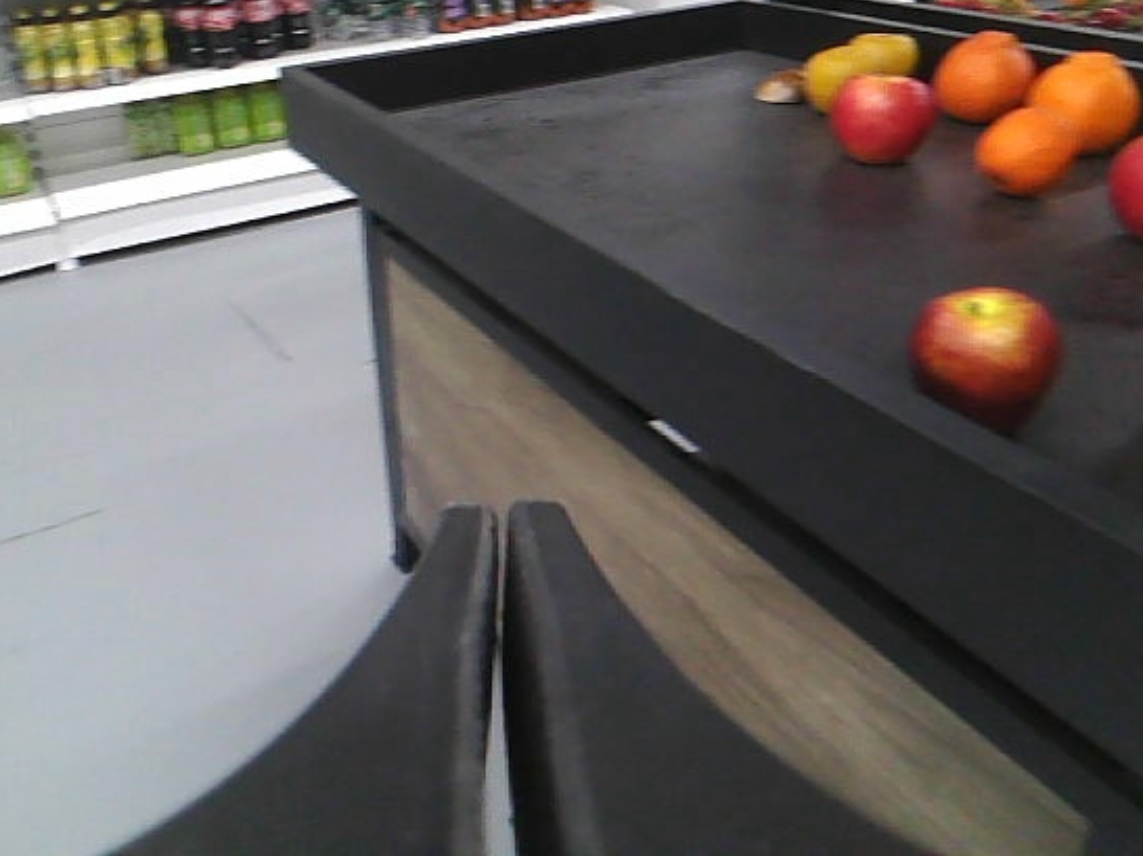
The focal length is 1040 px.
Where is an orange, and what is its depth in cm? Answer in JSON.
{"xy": [1026, 149], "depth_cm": 90.3}
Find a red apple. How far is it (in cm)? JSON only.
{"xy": [984, 342], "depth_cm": 55.9}
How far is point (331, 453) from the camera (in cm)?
187.6
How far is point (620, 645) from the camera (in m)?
0.087
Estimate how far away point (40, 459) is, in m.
1.929
